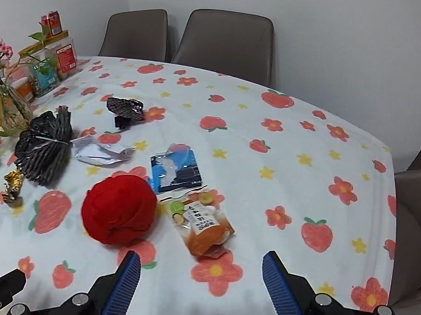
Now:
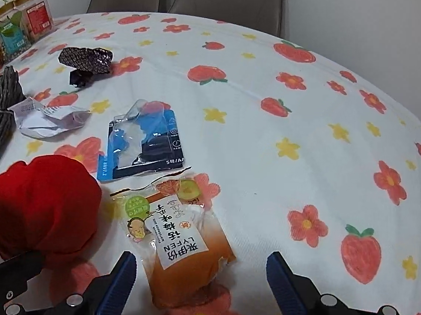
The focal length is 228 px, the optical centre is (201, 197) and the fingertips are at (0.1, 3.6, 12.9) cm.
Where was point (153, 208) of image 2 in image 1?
[186, 208]
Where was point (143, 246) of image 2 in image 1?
[181, 228]
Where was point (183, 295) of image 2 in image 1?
[207, 247]
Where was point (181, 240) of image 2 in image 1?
[205, 220]
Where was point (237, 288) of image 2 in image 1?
[236, 250]
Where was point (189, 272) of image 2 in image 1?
[210, 236]
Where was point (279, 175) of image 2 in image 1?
[260, 189]
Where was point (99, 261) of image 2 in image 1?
[153, 239]
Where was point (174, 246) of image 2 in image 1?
[201, 223]
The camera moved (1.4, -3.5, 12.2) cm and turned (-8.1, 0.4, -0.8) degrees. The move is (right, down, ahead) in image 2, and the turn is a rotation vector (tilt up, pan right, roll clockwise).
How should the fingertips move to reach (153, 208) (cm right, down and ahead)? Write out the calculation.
Match in image 1: (186, 208)
Lens distortion: small
With the camera's turn undone = (186, 208) rotated by (8.1, -0.4, 0.8) degrees = (184, 175)
Parallax in y = 175 - 208 = -33 px
Pixels from centre = 175 - 197 = -22 px
Depth = (focal length * move down - pixels from centre * move ahead) / parallax = (228 * (-3.5) - (-22) * 12.2) / (-33) = (-798 - (-268.4)) / (-33) = -529.6 / (-33) = 16.0 cm
Right of the camera = (x - centre x) * depth / focal length = (153 - 201) * 16.0 / 228 = -3.4 cm
Down from the camera = (y - centre y) * depth / focal length = (208 - 197) * 16.0 / 228 = 0.8 cm
From the fingertips = (right, down, depth) - fingertips = (-3.4, 0.8, 16.0) - (0.1, 3.6, 12.9) = (-3.5, -2.8, 3.1) cm
Between the fingers? no
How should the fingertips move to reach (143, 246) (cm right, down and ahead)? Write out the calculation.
Match in image 1: (181, 228)
Lens distortion: small
With the camera's turn undone = (181, 228) rotated by (8.1, -0.4, 0.8) degrees = (179, 195)
Parallax in y = 195 - 246 = -51 px
Pixels from centre = 195 - 197 = -2 px
Depth = (focal length * move down - pixels from centre * move ahead) / parallax = (228 * (-3.5) - (-2) * 12.2) / (-51) = (-798 - (-24.4)) / (-51) = -773.6 / (-51) = 15.2 cm
Right of the camera ≈ -4.0 cm
Down from the camera ≈ 3.4 cm
From the fingertips = (right, down, depth) - fingertips = (-4.0, 3.4, 15.2) - (0.1, 3.6, 12.9) = (-4.1, -0.2, 2.3) cm
Between the fingers? no
